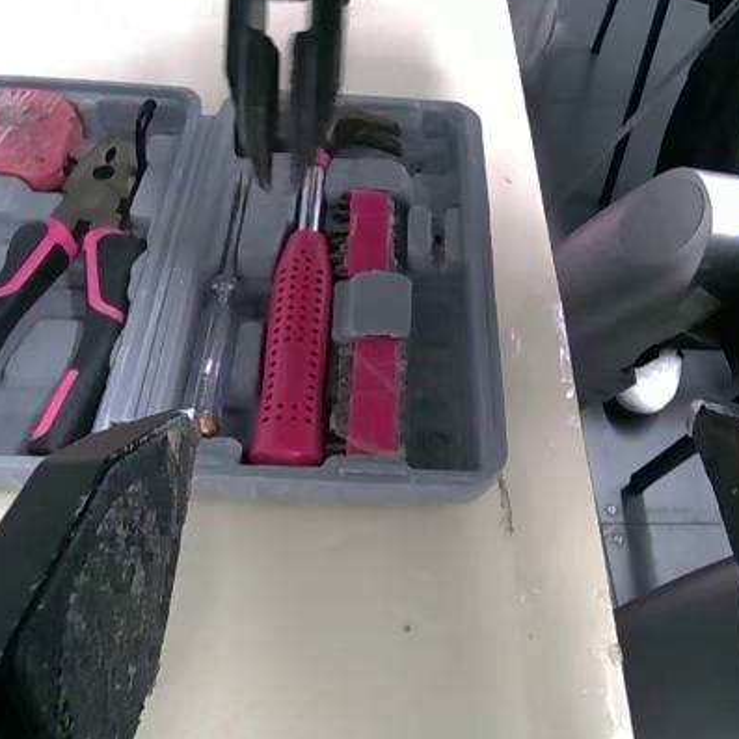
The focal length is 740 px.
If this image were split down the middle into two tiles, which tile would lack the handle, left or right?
right
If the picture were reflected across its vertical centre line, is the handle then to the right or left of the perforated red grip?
right
